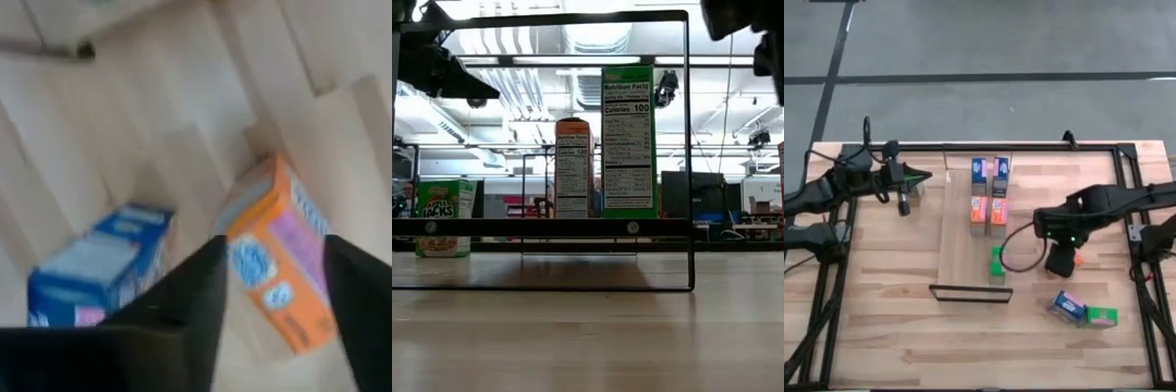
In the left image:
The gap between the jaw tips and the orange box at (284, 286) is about 5.0 centimeters.
